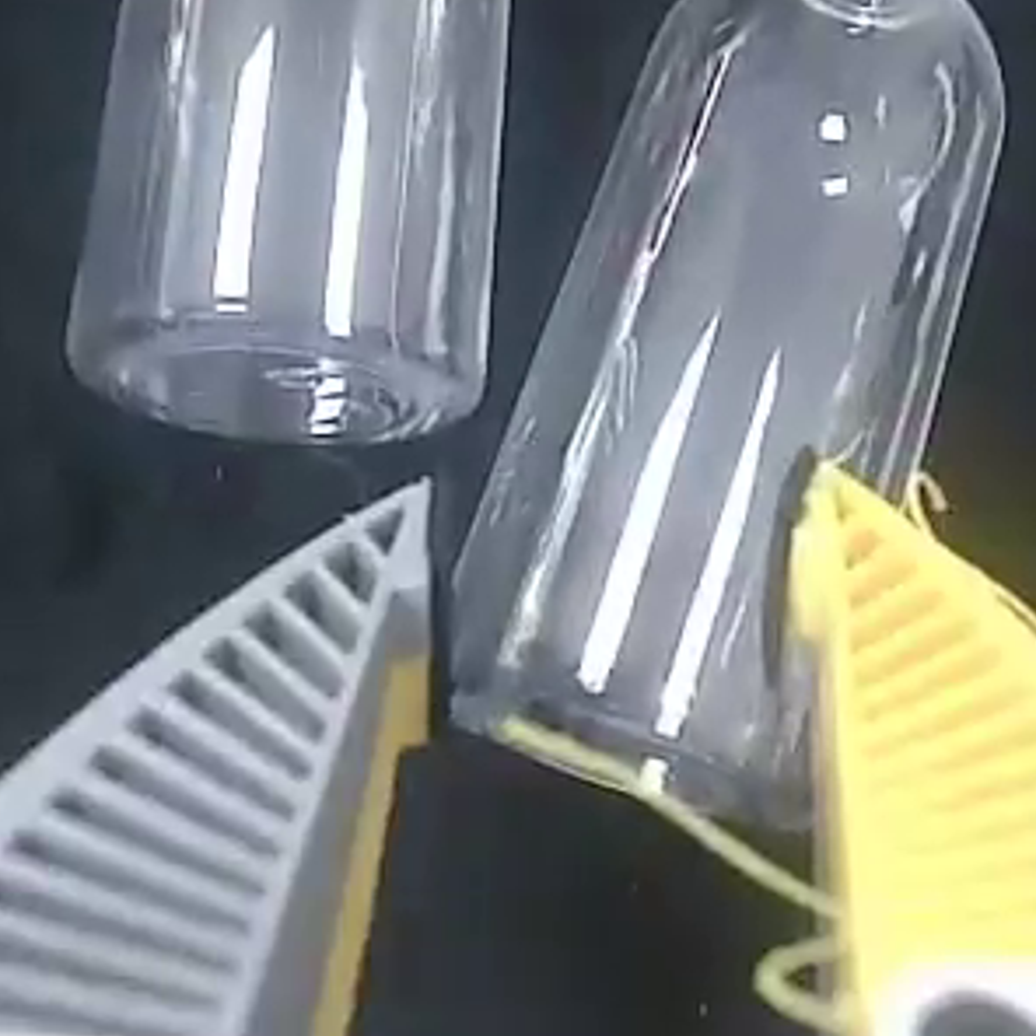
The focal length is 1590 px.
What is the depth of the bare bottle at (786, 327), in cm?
17.7
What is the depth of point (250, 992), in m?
0.082
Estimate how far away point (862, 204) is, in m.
0.174
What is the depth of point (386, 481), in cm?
18.2
